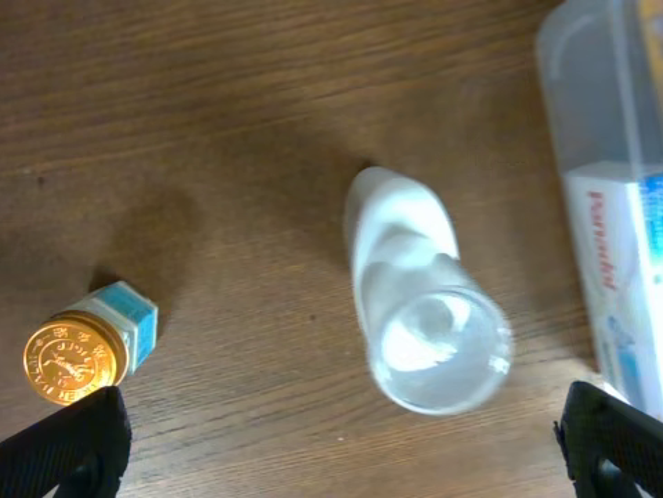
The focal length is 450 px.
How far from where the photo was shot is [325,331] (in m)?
0.240

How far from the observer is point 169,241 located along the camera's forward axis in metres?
0.227

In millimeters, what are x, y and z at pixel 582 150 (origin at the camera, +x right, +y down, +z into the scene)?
(125, -49, 218)

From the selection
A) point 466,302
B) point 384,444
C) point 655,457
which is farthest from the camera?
point 384,444

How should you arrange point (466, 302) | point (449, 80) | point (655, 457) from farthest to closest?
1. point (449, 80)
2. point (466, 302)
3. point (655, 457)

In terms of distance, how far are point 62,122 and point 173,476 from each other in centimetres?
19.9

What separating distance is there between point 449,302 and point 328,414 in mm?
181

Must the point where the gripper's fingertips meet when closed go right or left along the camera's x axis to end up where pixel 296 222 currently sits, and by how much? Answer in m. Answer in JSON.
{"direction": "left", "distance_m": 0.021}

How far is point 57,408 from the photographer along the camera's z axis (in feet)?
0.805

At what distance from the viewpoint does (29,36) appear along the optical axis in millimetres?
214

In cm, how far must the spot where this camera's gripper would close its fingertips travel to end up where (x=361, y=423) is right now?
17.0

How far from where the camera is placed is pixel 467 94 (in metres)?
0.213

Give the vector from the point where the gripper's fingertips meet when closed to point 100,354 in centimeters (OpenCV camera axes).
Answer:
(-9.7, 0.9, 9.0)

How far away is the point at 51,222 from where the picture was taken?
225 millimetres

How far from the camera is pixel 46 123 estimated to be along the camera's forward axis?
21.7 cm

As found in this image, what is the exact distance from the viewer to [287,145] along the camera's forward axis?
21.8cm

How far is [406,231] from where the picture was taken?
12.0 centimetres

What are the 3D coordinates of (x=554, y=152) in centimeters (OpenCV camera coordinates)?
(11.2, -4.8, 21.9)

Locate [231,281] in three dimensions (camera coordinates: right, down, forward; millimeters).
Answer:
(-51, 17, 232)

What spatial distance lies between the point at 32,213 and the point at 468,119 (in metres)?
0.218

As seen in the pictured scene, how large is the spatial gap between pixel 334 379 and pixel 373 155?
122 millimetres

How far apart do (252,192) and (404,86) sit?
0.089 meters

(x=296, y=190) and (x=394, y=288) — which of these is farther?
(x=296, y=190)

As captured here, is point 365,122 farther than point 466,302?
Yes

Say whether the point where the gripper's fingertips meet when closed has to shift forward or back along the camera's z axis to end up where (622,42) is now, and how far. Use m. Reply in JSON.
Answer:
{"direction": "forward", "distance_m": 0.043}

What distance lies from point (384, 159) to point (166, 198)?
0.108 meters

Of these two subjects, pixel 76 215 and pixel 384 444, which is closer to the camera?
pixel 76 215
